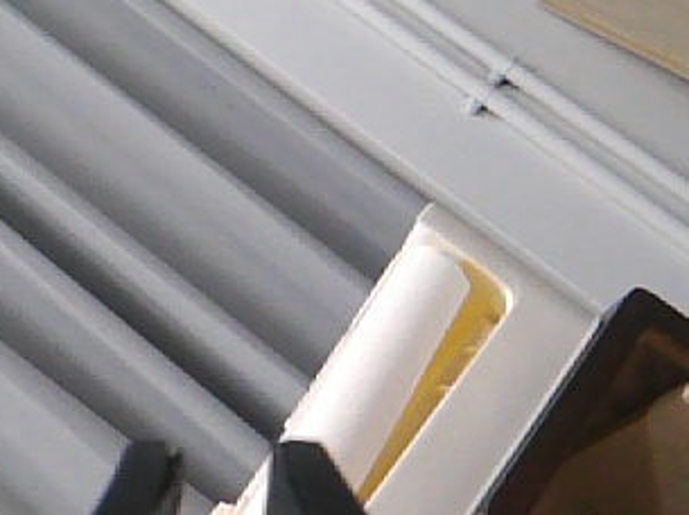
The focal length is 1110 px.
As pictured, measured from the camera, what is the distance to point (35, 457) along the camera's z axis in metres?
0.864

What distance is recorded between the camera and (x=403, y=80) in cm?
116.5

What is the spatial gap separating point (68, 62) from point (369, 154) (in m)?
0.313

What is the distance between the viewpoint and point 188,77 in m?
1.107

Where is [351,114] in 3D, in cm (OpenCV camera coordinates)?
(0.7, -14.5, 112.7)

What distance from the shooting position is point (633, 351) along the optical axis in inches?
15.57

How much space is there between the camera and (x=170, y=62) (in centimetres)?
110.9

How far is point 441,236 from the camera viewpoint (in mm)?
404

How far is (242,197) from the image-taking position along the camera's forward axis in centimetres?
103.0

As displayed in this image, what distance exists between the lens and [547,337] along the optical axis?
0.393m

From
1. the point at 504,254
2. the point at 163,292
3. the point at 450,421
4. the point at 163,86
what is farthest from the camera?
the point at 163,86

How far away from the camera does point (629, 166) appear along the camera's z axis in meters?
1.173

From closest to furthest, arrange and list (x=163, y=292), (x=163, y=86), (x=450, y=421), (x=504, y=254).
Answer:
(x=450, y=421) → (x=504, y=254) → (x=163, y=292) → (x=163, y=86)

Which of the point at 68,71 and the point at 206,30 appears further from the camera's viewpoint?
the point at 206,30

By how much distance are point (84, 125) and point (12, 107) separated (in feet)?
0.241

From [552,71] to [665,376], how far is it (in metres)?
0.861

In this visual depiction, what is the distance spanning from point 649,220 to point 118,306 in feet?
1.744

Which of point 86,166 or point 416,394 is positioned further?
point 86,166

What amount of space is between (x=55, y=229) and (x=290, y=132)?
260 millimetres

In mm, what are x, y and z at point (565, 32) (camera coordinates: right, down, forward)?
(242, -249, 1257)

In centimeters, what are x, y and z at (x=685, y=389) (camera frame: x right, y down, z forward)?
(11.3, 4.4, 39.4)

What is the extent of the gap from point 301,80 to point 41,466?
1.566 ft
